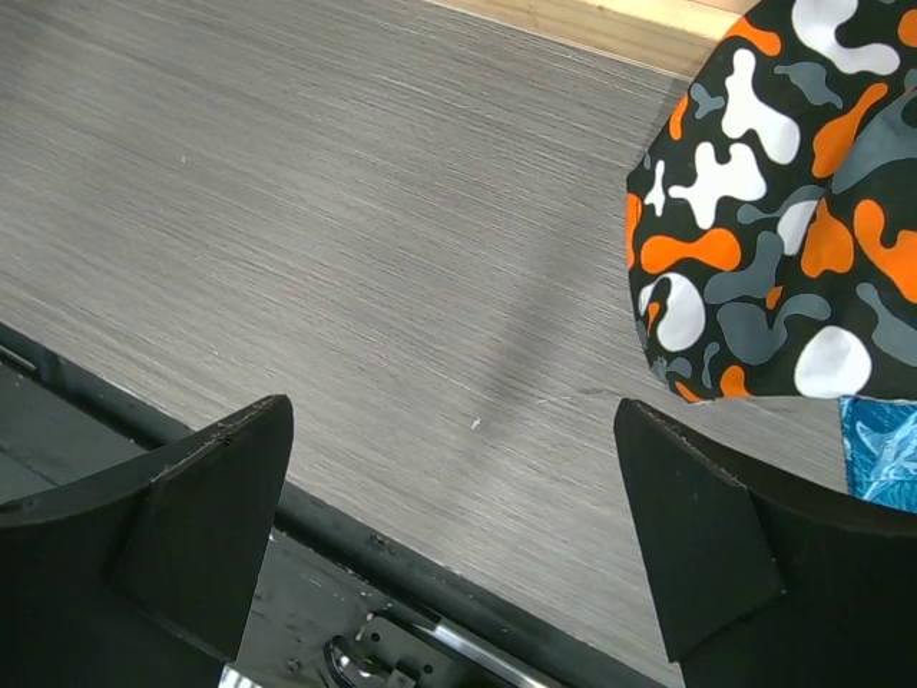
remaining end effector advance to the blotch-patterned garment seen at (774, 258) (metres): 0.14
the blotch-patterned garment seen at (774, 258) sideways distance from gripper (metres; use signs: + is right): 0.17
